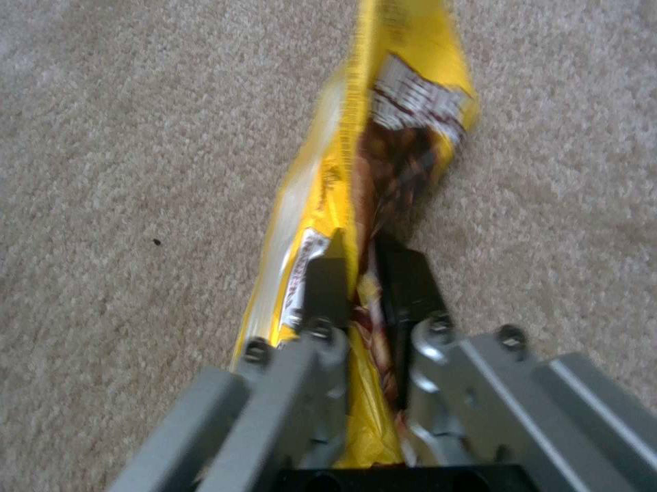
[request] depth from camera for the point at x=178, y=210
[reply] 7 inches
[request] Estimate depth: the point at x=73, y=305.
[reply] 7 inches
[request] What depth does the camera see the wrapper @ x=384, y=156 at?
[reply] 5 inches
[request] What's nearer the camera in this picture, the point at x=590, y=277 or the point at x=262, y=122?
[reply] The point at x=590, y=277
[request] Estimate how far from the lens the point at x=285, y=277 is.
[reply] 5 inches
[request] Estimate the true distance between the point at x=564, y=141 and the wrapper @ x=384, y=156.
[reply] 4 inches
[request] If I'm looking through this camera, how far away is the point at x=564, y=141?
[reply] 6 inches
